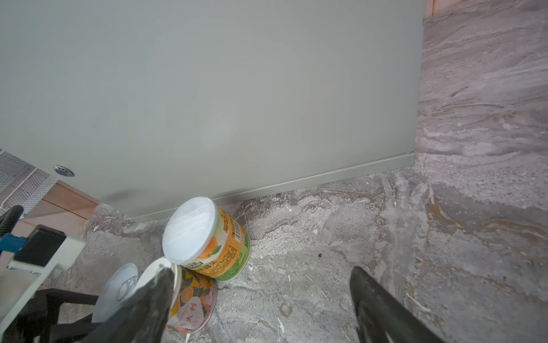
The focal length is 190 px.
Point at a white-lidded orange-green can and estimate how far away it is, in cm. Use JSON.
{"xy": [206, 243], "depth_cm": 20.1}
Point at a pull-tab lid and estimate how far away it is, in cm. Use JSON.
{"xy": [191, 225], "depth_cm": 21.6}
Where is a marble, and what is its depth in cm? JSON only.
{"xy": [440, 225], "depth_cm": 18.2}
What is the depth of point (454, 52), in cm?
29.2
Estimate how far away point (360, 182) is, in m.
0.24
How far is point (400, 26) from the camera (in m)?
0.13
